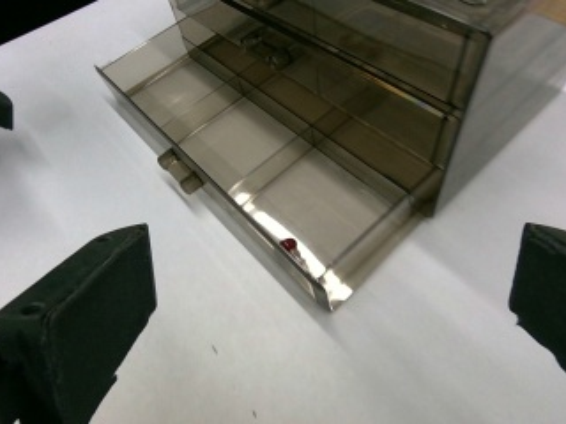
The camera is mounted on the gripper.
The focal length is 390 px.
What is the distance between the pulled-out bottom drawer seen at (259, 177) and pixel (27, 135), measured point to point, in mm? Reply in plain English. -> It comes to 193 mm.
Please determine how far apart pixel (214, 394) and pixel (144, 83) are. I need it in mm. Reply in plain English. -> The distance is about 231 mm.
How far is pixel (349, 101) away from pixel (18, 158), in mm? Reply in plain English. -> They're about 237 mm apart.
